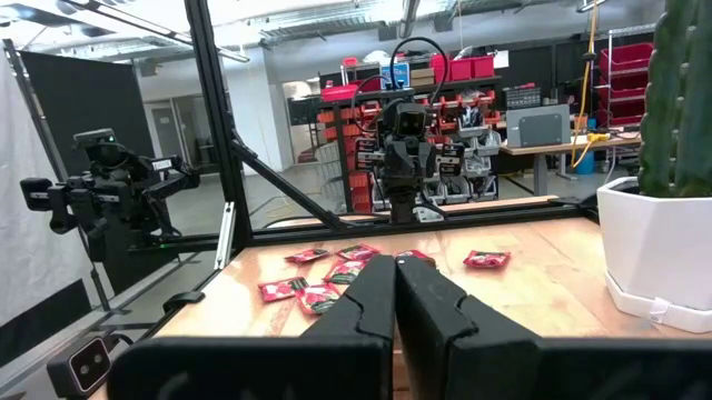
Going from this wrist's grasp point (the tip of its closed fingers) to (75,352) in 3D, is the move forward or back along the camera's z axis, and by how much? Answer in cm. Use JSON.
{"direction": "forward", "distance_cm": 25.0}

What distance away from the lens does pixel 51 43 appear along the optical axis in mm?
3901

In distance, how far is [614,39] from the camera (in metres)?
3.94

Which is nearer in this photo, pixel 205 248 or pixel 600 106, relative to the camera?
pixel 205 248

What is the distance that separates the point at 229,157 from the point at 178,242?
0.26 metres

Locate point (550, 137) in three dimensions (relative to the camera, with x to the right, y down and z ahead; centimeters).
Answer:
(109.2, -36.6, 205.2)

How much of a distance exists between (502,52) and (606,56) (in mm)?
1127

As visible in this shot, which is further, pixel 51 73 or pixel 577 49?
pixel 577 49

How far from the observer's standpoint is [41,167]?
1711mm

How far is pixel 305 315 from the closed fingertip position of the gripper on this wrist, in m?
0.41

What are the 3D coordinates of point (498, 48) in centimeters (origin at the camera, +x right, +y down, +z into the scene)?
(153.2, -168.0, 393.2)

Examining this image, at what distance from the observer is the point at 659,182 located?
387 millimetres

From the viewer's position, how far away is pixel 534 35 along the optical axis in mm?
4089

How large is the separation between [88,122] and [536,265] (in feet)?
6.24

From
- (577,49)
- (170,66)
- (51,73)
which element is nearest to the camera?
(51,73)

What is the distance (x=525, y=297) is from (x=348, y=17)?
4318 mm

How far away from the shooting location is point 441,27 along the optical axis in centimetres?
416.2

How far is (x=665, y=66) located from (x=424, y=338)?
423 millimetres

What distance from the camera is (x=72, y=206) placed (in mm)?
650

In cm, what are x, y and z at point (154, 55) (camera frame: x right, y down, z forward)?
(-246.0, -175.0, 427.2)

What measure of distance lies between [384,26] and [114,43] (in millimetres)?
3236

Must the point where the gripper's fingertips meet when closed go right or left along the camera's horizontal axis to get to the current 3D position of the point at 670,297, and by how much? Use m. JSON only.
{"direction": "right", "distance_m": 0.315}

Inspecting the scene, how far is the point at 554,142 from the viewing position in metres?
2.06

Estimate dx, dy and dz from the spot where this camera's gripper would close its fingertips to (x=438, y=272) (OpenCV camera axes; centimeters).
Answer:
(0.9, -0.1, -2.1)

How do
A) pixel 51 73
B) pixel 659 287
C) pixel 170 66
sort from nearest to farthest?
pixel 659 287, pixel 51 73, pixel 170 66

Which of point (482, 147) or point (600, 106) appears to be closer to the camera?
point (482, 147)

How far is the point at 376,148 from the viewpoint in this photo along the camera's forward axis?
0.60m
